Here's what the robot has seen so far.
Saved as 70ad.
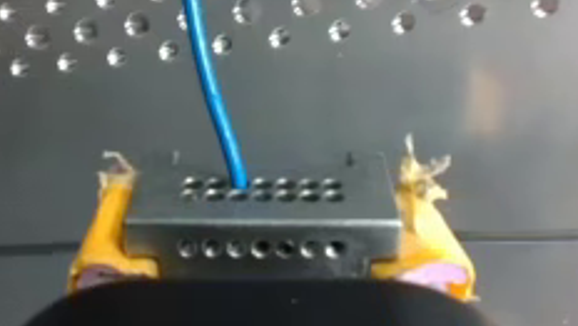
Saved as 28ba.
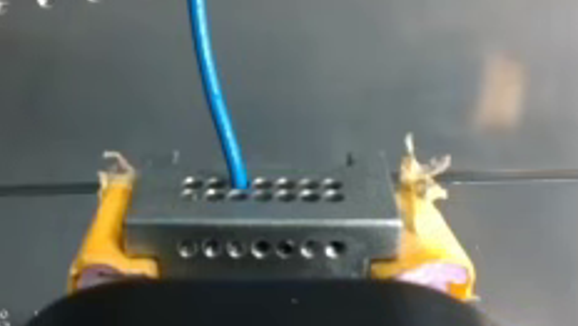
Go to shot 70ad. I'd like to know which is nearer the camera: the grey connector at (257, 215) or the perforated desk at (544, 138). Between the perforated desk at (544, 138) and the grey connector at (257, 215), the nearer to the camera turns out to be the grey connector.
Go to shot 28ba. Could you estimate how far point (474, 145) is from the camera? Point (474, 145) lies at roughly 23.9 centimetres from the camera.
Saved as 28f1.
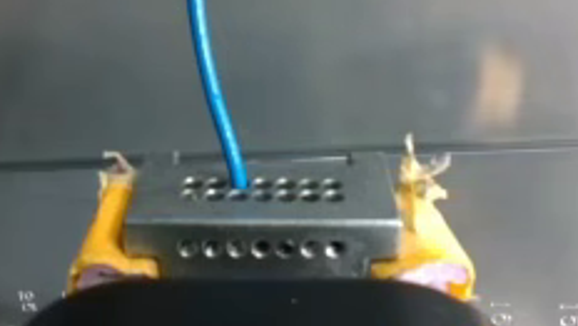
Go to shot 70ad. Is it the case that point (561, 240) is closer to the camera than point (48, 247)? yep
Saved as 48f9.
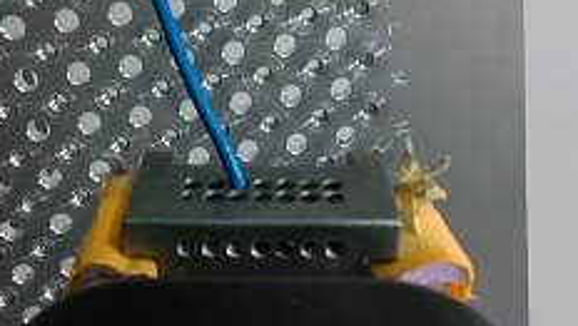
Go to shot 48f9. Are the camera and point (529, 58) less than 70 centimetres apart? yep
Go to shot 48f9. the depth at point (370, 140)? The image puts point (370, 140) at a depth of 33.0 centimetres.
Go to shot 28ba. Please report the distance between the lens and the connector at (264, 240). The range from the camera to the connector at (264, 240) is 11.6 centimetres.
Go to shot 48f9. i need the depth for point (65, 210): Relative to the camera, point (65, 210) sits at a depth of 30.8 centimetres.
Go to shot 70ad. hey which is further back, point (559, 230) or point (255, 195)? Between point (559, 230) and point (255, 195), the greater distance from the camera belongs to point (559, 230).
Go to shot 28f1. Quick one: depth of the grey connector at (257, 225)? Looking through the camera, the grey connector at (257, 225) is about 11.4 centimetres away.
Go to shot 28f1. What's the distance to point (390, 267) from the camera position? Looking through the camera, point (390, 267) is about 11.9 centimetres away.
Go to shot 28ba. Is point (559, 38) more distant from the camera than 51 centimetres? nope
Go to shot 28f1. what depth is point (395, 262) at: The estimated depth of point (395, 262) from the camera is 11.8 centimetres.
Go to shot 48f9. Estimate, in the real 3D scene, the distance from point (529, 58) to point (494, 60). The vector from point (529, 58) to point (494, 60) has a length of 2.2 centimetres.
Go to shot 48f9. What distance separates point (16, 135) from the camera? The depth of point (16, 135) is 29.7 centimetres.
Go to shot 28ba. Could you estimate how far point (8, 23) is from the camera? Point (8, 23) has a depth from the camera of 27.5 centimetres.
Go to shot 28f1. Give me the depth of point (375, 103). Point (375, 103) appears at a camera distance of 24.6 centimetres.
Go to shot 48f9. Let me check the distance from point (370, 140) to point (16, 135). Measured in 3D, the distance from point (370, 140) to point (16, 135) is 14.8 centimetres.
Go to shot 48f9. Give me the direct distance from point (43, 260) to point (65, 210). Point (43, 260) and point (65, 210) are 2.5 centimetres apart.
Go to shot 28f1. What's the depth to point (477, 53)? The z-distance from the camera to point (477, 53) is 23.5 centimetres.
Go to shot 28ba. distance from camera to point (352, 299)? The camera sees point (352, 299) at a depth of 8.7 centimetres.
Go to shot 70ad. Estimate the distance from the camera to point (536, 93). Point (536, 93) lies at roughly 24.5 centimetres from the camera.
